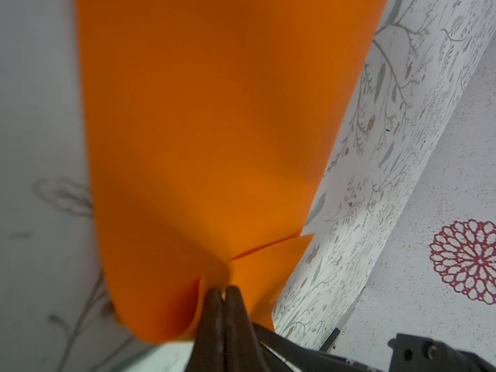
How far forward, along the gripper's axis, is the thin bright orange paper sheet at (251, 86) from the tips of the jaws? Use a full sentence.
Moving straight along its axis, the tool tip reaches the level of the thin bright orange paper sheet at (251, 86) after 0.3 inches.

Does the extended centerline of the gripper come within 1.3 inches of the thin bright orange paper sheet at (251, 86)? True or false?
False

